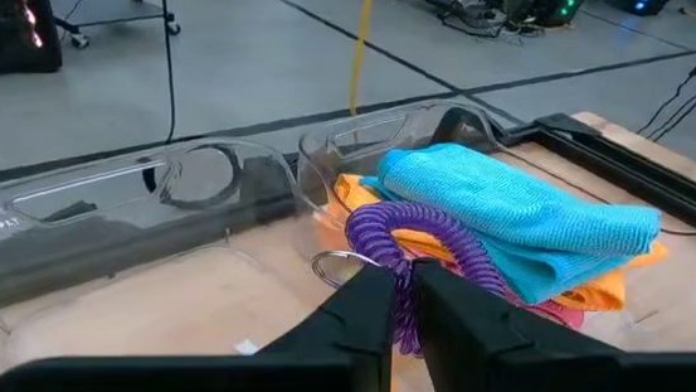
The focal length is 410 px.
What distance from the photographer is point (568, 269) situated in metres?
0.227

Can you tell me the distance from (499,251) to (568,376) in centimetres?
20.7

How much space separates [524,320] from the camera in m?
0.066

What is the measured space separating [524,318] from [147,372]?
58 millimetres

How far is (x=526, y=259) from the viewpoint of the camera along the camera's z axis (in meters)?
0.231

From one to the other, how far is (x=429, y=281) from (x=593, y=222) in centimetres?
18.6

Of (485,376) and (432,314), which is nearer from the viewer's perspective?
(485,376)

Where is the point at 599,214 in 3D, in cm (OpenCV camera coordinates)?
(14.5, 1.1, 23.3)

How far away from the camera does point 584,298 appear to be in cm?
24.8

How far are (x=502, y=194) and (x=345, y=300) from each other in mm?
187

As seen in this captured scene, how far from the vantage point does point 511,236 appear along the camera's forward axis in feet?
0.742

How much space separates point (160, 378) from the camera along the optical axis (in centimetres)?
3.4

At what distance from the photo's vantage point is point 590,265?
0.774 feet

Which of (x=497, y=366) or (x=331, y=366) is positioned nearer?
(x=331, y=366)

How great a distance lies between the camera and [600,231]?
0.741ft

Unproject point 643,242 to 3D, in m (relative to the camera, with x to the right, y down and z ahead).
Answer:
(0.164, 0.026, 0.224)

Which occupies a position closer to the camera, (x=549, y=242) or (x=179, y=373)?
(x=179, y=373)

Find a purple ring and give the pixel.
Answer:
[414,250]
